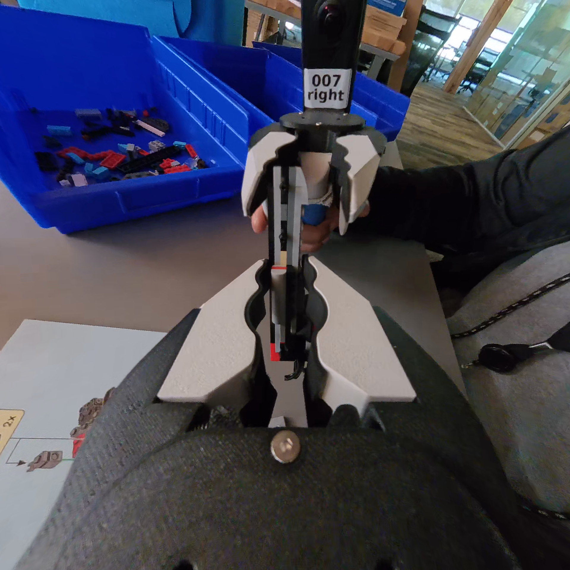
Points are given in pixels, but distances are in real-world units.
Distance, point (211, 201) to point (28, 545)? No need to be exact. About 30 centimetres.
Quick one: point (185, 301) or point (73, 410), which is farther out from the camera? Point (185, 301).
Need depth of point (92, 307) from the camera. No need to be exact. About 20 centimetres.
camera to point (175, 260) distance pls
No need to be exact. About 25 centimetres.
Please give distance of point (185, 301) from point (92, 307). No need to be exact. About 7 centimetres.
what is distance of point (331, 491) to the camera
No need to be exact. About 4 centimetres.
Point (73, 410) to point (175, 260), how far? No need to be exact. About 14 centimetres.
